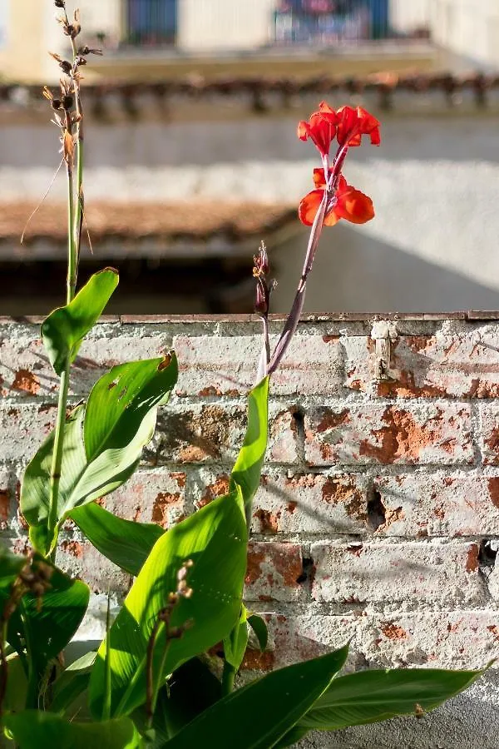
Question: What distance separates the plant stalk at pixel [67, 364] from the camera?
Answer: 179.4 centimeters

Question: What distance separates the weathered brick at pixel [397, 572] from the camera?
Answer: 207.1 centimeters

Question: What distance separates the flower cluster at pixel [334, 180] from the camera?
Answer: 184.1 centimeters

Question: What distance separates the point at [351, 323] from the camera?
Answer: 211.2 centimeters

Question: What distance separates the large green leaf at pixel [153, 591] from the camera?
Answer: 168.2 centimeters

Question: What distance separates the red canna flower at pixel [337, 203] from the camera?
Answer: 186.3 centimeters

